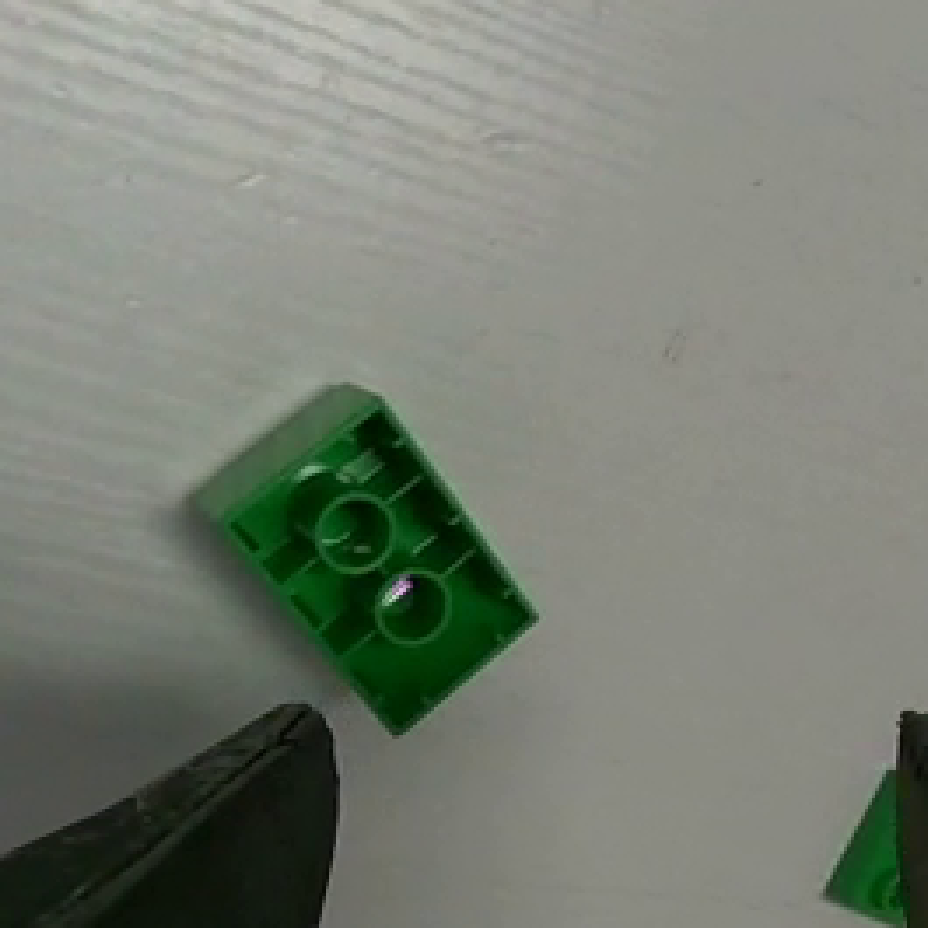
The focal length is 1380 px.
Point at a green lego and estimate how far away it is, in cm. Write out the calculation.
Pixel: (330, 506)
Opposite edges: (274, 435), (474, 670)
Size in the image = √((474 - 274)² + (670 - 435)²) = 309 px
Physical size ≈ 5.0 cm
Depth = focal length · physical size / size in the image = 1380 · 5.0 / 309 = 22.3 cm
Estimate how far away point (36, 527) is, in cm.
21.2
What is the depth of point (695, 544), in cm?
27.2
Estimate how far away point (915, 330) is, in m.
0.285
